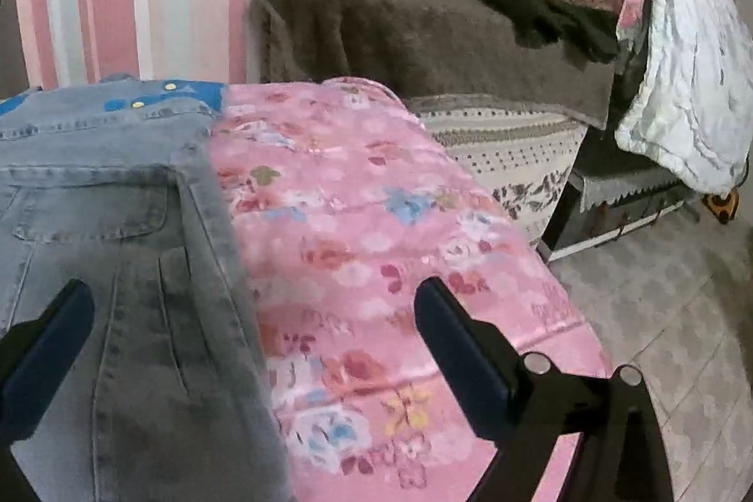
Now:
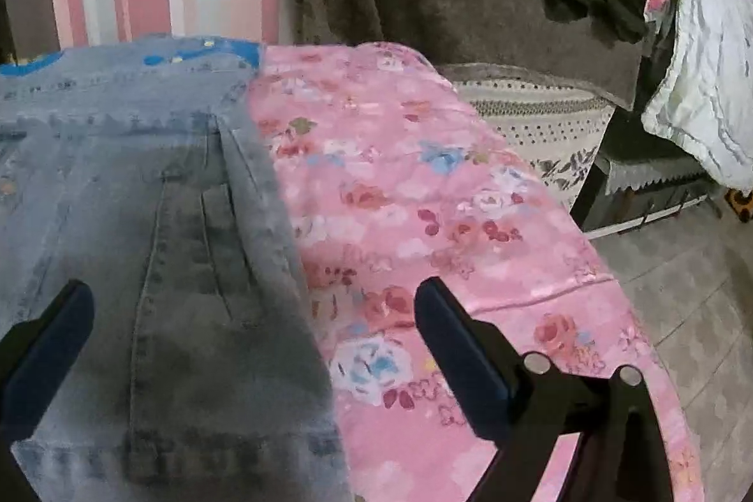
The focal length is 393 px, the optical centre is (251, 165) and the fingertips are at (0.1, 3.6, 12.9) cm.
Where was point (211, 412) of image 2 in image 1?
[171, 484]
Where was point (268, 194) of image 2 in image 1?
[225, 258]
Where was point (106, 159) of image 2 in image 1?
[66, 215]
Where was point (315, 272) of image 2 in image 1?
[273, 338]
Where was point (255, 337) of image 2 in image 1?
[212, 411]
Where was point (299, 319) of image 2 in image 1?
[255, 392]
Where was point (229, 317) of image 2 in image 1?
[186, 391]
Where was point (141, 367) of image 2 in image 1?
[101, 442]
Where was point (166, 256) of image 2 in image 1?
[124, 325]
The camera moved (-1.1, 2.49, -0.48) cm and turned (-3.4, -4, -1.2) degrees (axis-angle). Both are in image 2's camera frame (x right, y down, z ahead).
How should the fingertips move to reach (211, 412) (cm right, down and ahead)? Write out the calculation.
Same point in image 1: (171, 484)
Lens distortion: too large to triangulate
Estimated depth: about 13.1 cm
Right of the camera: about -1.6 cm
Down from the camera: about 9.6 cm
Offset = (right, down, depth) - fingertips = (-1.6, 9.6, 13.1) - (0.1, 3.6, 12.9) = (-1.7, 6.0, 0.2) cm
Would the fingertips close on that exact spot? no
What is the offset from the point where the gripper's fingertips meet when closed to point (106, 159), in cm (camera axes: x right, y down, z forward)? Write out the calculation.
Same point in image 1: (66, 215)
Lens distortion: too large to triangulate
Estimated depth: about 31.2 cm
Right of the camera: about -12.1 cm
Down from the camera: about -0.5 cm
Offset = (right, down, depth) - fingertips = (-12.1, -0.5, 31.2) - (0.1, 3.6, 12.9) = (-12.2, -4.1, 18.3) cm
Would the fingertips close on that exact spot? no
